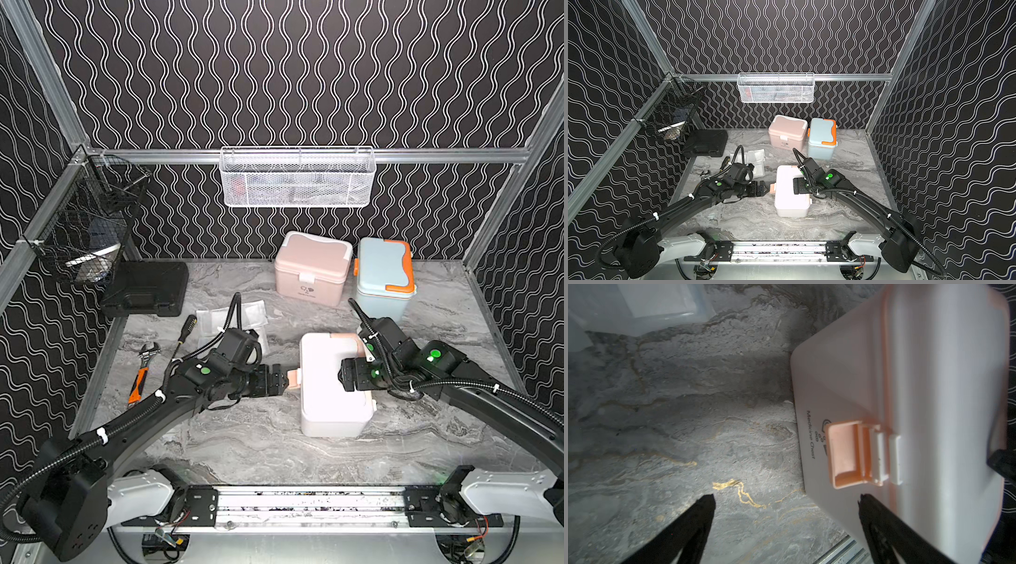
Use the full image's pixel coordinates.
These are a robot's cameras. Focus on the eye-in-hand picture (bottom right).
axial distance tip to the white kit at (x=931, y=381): 2 centimeters
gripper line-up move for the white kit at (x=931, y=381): 8 centimeters to the right / 7 centimeters up
